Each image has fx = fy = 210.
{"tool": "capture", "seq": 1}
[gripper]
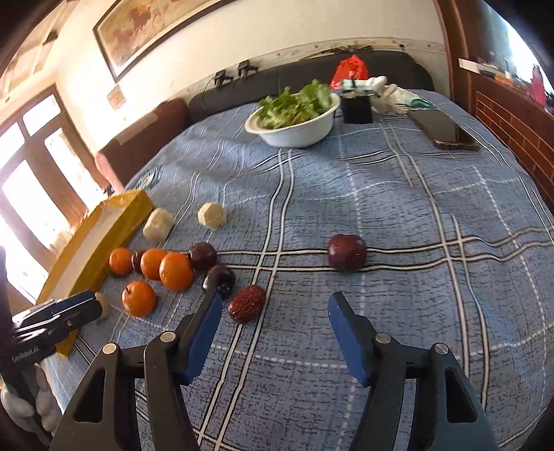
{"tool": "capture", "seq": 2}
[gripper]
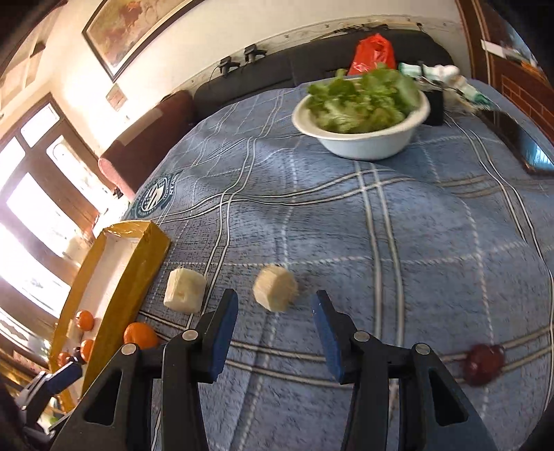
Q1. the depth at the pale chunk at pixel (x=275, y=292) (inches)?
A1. 5.4 inches

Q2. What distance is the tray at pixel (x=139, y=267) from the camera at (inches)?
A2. 8.2 inches

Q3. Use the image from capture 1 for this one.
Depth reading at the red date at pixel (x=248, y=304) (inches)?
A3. 5.6 inches

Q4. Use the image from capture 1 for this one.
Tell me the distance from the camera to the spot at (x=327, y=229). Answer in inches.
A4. 7.0 inches

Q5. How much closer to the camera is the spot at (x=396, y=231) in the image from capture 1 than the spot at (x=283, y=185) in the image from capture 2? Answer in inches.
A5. 2.9 inches

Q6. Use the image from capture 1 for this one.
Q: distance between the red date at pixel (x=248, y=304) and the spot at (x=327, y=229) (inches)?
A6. 3.5 inches

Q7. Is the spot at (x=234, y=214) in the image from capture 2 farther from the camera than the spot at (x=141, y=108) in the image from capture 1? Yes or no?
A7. No

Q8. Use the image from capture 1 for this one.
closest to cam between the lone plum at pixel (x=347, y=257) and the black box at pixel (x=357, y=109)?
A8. The lone plum

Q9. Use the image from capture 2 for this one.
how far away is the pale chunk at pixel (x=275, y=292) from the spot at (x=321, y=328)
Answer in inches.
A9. 1.9 inches

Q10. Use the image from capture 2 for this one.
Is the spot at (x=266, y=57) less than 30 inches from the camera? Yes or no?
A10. No

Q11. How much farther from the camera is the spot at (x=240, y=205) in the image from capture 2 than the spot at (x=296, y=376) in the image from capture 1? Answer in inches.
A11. 4.1 inches

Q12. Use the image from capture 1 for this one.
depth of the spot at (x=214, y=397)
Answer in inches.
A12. 4.4 inches

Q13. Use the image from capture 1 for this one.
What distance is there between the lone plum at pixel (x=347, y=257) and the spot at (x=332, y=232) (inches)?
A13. 1.6 inches

